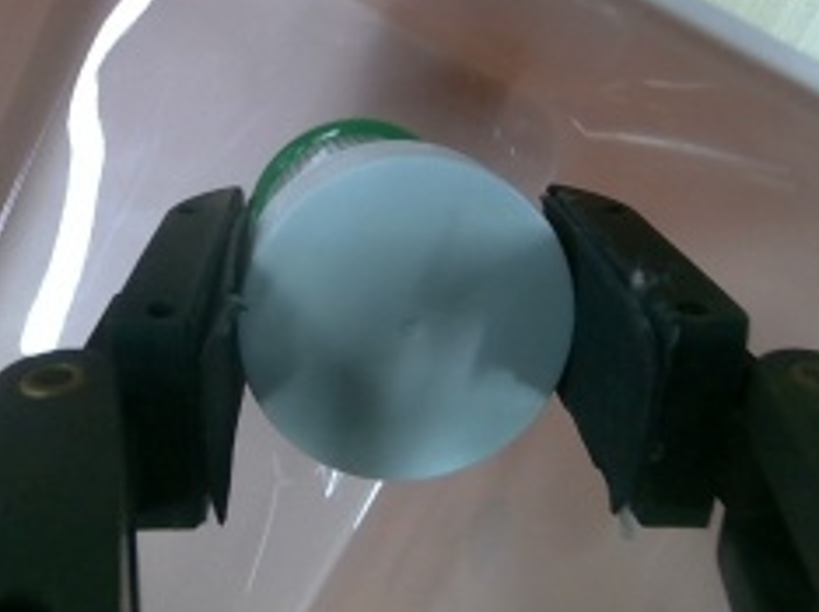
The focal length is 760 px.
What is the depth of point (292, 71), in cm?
20.4
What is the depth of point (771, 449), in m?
0.06
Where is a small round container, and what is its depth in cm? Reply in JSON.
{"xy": [407, 326], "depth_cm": 8.8}
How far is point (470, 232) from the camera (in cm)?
8.8
